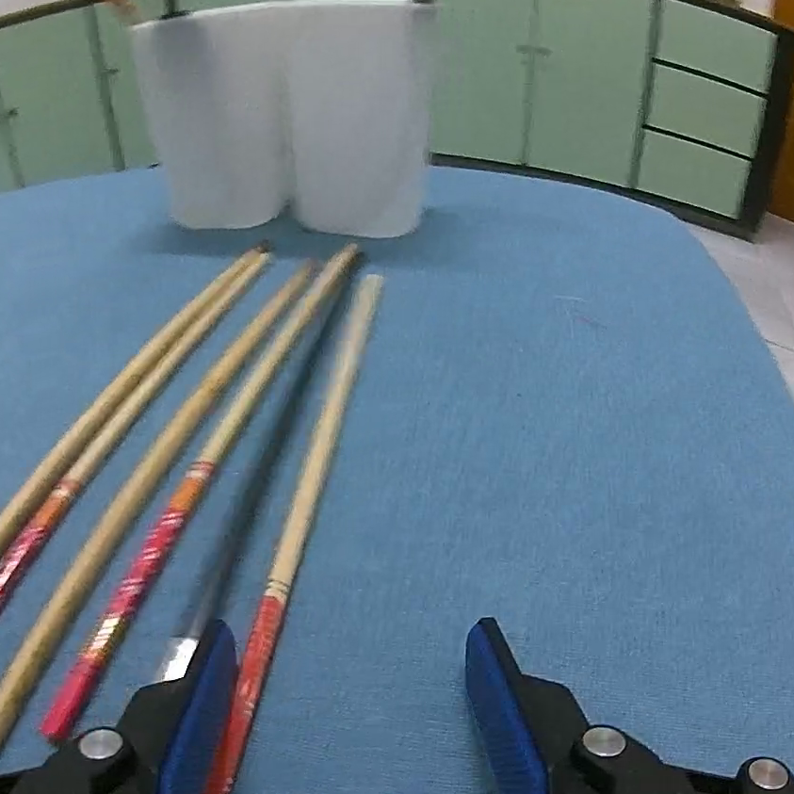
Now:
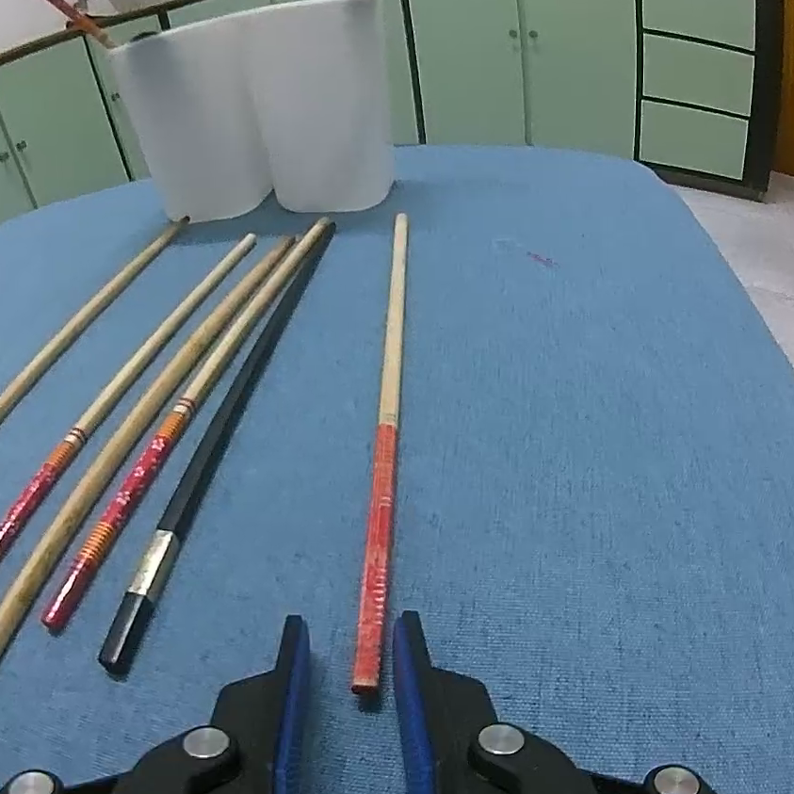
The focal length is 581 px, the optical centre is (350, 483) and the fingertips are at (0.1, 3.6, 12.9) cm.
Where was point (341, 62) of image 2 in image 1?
[394, 73]
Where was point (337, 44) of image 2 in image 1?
[393, 53]
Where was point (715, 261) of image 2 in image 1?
[743, 319]
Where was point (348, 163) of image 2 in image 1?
[385, 185]
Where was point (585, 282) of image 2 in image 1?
[620, 331]
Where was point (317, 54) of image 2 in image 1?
[370, 61]
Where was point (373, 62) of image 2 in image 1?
[424, 76]
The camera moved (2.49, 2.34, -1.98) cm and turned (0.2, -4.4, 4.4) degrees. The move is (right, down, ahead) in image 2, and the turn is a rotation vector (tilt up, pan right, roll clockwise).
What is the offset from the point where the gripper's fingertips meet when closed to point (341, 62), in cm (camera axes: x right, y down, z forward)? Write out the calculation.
Match in image 1: (394, 73)
Lens distortion: noticeable, but triangulation still works here
Corrected for the turn = (394, 73) rotated by (-0.2, 4.4, -4.4) degrees = (407, 69)
Parallax in x = 407 - 341 = 66 px
Pixels from centre = 407 - 350 = 57 px
Depth = (focal length * move right - pixels from centre * move ahead) / parallax = (581 * 2.49 - 57 * (-1.98)) / 66 = (1446.69 - (-112.86)) / 66 = 1559.55 / 66 = 23.6 cm
Right of the camera: about -0.5 cm
Down from the camera: about -21.2 cm
Offset = (right, down, depth) - fingertips = (-0.5, -21.2, 23.6) - (0.1, 3.6, 12.9) = (-0.6, -24.8, 10.7) cm
Between the fingers? no
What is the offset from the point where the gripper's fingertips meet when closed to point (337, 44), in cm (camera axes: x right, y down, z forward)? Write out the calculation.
Match in image 1: (393, 53)
Lens distortion: noticeable, but triangulation still works here
Corrected for the turn = (393, 53) rotated by (-0.2, 4.4, -4.4) degrees = (405, 50)
Parallax in x = 405 - 337 = 68 px
Pixels from centre = 405 - 350 = 55 px
Depth = (focal length * move right - pixels from centre * move ahead) / parallax = (581 * 2.49 - 55 * (-1.98)) / 68 = (1446.69 - (-108.9)) / 68 = 1555.59 / 68 = 22.9 cm
Right of the camera: about -0.6 cm
Down from the camera: about -21.9 cm
Offset = (right, down, depth) - fingertips = (-0.6, -21.9, 22.9) - (0.1, 3.6, 12.9) = (-0.7, -25.5, 10.0) cm
Between the fingers? no
